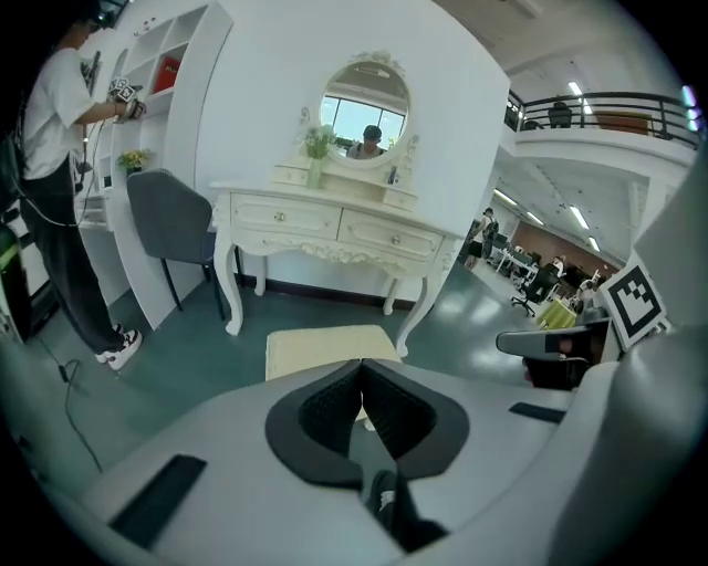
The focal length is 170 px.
Q: How far does the camera sit from the dressing table seen at (333, 222)?
A: 21.4in
Q: Checking: how far is the stool seen at (321, 347) from my camera right now?
A: 17.2in
Q: From where this photo was taken, how far away is the surface at (429, 250)?
A: 24.1in
Q: What's the z-distance of the surface at (408, 383) from the camera?
A: 2.9in
